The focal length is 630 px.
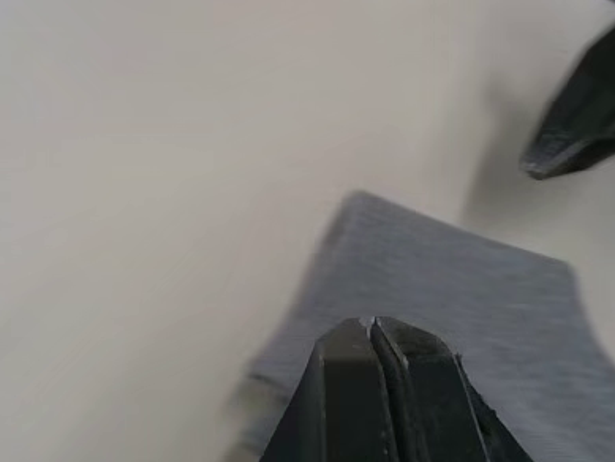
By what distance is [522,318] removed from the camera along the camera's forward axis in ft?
0.543

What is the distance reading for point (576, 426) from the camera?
5.74 inches

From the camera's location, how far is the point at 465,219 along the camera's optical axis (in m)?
0.235

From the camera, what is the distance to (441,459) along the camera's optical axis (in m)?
0.060

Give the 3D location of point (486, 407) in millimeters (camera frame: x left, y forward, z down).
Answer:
(-21, 70, 20)

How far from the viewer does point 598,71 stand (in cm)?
18.2

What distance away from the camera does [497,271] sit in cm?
17.8

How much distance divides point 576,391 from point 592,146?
7.1cm

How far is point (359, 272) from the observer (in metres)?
0.171

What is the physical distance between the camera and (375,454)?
6.1cm

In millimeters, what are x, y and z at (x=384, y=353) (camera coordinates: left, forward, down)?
(-10, 76, 15)

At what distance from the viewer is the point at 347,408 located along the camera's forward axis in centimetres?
6.6

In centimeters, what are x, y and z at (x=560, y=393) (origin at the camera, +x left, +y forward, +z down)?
(-6.3, 15.1, 4.0)

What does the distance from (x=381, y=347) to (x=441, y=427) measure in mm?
16
